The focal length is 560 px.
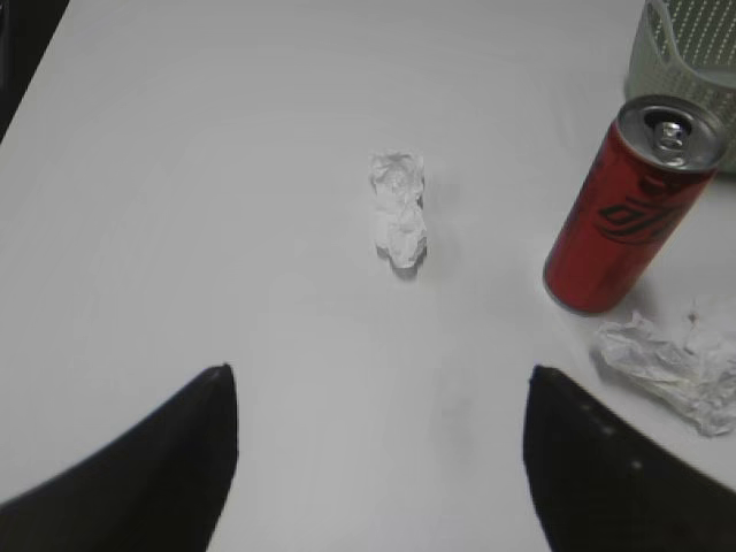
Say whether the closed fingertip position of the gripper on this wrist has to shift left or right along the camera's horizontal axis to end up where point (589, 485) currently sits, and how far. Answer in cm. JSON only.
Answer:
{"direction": "right", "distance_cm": 3.3}

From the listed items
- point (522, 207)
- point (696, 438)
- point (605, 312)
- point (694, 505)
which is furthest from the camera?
point (522, 207)

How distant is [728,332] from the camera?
1.206 feet

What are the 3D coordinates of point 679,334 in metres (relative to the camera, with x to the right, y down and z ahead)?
(0.204, 0.051, 0.374)

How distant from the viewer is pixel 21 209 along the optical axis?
435 mm

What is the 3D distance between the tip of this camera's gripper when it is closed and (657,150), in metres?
0.222

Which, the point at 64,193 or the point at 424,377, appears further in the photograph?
the point at 64,193

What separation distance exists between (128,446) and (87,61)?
0.552m

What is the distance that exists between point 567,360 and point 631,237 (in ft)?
0.312

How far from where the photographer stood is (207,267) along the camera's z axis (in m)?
0.405

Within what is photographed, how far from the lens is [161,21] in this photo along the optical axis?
578 millimetres

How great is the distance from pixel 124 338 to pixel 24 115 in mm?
257

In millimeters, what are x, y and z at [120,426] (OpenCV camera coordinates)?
(-148, 101, 340)

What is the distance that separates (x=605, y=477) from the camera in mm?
85

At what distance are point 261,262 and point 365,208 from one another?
0.090 metres

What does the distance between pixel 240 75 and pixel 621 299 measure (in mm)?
379

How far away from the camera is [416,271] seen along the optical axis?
40.2 centimetres

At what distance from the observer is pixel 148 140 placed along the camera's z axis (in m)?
0.478

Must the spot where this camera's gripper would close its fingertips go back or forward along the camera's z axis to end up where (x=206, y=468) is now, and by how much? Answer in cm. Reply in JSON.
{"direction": "back", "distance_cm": 2.1}

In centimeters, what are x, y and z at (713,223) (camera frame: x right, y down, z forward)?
(25.8, -2.5, 42.6)

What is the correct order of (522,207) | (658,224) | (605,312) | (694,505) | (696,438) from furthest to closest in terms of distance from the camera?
(522,207) → (605,312) → (696,438) → (658,224) → (694,505)

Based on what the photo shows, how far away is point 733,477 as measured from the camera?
12.70 inches

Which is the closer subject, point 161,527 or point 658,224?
point 161,527

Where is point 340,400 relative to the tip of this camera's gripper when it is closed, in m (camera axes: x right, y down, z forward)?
(-0.019, 0.057, 0.227)

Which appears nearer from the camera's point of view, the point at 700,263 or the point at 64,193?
the point at 700,263

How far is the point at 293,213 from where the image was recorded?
43.3cm

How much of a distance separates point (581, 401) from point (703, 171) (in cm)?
21.5
